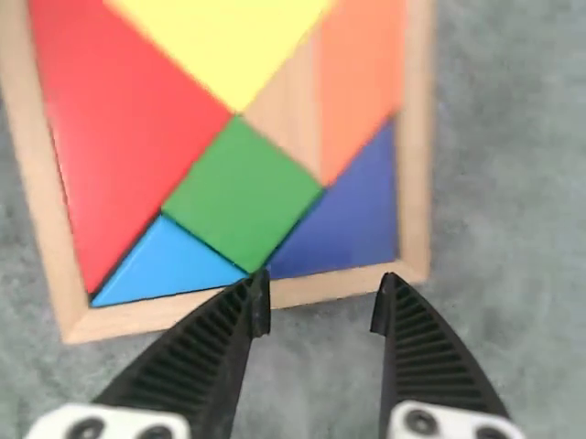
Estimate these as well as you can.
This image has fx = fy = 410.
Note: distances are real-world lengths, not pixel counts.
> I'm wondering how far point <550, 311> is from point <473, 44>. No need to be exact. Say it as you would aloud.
one hundred nine millimetres
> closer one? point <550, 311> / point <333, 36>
point <333, 36>
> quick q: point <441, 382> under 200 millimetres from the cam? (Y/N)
Y
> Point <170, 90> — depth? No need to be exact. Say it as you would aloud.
one hundred eighteen millimetres
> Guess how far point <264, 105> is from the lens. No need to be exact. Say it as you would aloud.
one hundred twenty-four millimetres
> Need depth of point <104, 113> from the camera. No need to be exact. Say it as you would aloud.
one hundred sixteen millimetres
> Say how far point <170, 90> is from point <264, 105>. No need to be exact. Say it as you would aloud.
twenty-seven millimetres
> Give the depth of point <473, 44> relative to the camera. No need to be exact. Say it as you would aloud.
one hundred forty-one millimetres
